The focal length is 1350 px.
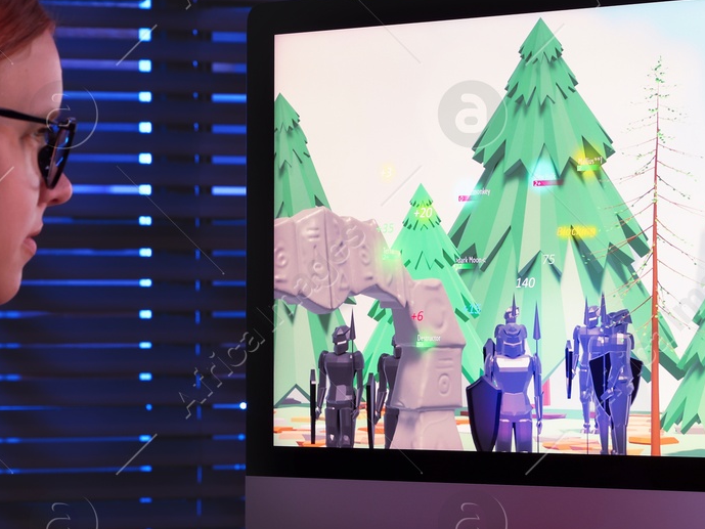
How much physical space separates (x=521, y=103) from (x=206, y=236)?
88 centimetres

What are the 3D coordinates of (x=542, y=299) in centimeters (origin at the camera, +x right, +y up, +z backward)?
(16, -3, -117)

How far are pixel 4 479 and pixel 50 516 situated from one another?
0.08 meters

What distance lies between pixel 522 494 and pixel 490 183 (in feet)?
0.89

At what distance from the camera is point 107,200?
1950 mm

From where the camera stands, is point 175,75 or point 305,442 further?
point 175,75

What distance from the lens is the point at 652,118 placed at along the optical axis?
1.14 metres

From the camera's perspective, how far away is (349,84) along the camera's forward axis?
1266 mm

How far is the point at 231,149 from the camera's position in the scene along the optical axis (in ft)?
6.57

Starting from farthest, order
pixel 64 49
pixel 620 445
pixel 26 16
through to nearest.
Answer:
pixel 64 49 → pixel 620 445 → pixel 26 16

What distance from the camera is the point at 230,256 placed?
200 cm

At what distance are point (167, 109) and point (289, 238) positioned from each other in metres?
0.76

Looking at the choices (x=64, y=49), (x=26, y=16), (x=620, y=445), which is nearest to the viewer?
(x=26, y=16)

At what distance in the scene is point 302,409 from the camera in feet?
4.15

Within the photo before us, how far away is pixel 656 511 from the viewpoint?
1.12 m

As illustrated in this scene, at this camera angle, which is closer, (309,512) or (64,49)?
(309,512)

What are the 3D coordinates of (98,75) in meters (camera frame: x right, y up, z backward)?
(-0.37, 0.28, -1.96)

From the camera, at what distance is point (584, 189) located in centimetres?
117

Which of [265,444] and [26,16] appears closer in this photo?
[26,16]

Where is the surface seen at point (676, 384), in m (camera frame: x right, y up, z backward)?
(0.27, -0.10, -1.13)

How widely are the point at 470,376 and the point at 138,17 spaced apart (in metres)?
1.00

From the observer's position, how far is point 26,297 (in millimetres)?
1920

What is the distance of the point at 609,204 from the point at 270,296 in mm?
335
